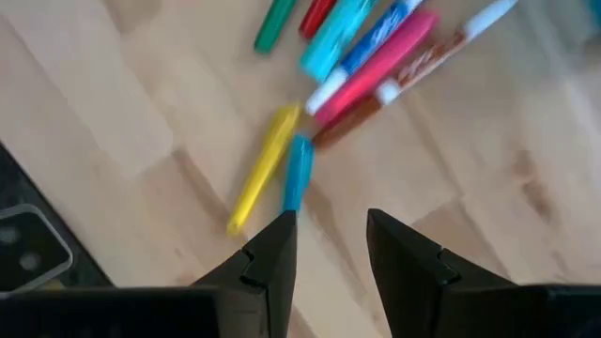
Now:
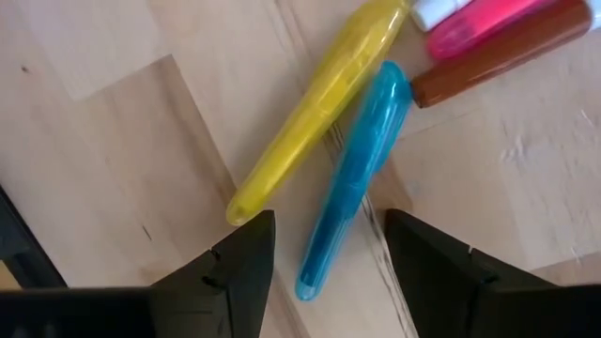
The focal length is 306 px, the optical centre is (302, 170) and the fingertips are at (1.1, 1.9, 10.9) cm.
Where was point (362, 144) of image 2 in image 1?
[294, 174]
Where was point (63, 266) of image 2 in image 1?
[123, 283]
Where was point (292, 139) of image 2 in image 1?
[257, 177]
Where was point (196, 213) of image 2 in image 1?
[208, 234]
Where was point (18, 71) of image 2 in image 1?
[92, 169]
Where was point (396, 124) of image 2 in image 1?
[309, 162]
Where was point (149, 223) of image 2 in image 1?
[179, 246]
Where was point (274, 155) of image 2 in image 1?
[250, 188]
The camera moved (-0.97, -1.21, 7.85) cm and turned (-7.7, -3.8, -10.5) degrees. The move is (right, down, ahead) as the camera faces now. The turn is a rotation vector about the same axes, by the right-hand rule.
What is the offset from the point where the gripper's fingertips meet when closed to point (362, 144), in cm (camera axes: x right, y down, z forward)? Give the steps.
In image 1: (294, 174)
Lens distortion: small
Corrected for the turn = (294, 174) rotated by (7.7, 3.8, 10.5) degrees = (317, 133)
Parallax in x = 317 − 362 = -45 px
Pixels from centre = 317 − 302 = 15 px
Depth = (focal length × move right − pixels from centre × move ahead) ÷ parallax = (306 × (-0.97) − 15 × 7.85) ÷ (-45) = (-296.82 − 117.75) ÷ (-45) = -414.57 ÷ (-45) = 9.2 cm
Right of the camera = (x − centre x) × depth ÷ focal length = (362 − 302) × 9.2 ÷ 306 = 1.8 cm
Down from the camera = (y − centre y) × depth ÷ focal length = (144 − 170) × 9.2 ÷ 306 = -0.8 cm
From the fingertips = (right, down, depth) − fingertips = (1.8, -0.8, 9.2) − (1.1, 1.9, 10.9) = (0.7, -2.7, -1.7) cm
Between the fingers? no
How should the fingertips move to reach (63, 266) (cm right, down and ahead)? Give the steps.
In image 1: (123, 283)
Lens distortion: small
Corrected for the turn = (123, 283) rotated by (7.7, 3.8, 10.5) degrees = (142, 205)
Parallax in x = 142 − 63 = 79 px
Pixels from centre = 142 − 302 = -160 px
Depth = (focal length × move right − pixels from centre × move ahead) ÷ parallax = (306 × (-0.97) − (-160) × 7.85) ÷ 79 = (-296.82 − (-1256)) ÷ 79 = 959.18 ÷ 79 = 12.1 cm
Right of the camera ≈ -9.6 cm
Down from the camera ≈ 3.9 cm
From the fingertips = (right, down, depth) − fingertips = (-9.6, 3.9, 12.1) − (1.1, 1.9, 10.9) = (-10.7, 2.0, 1.2) cm
Between the fingers? no
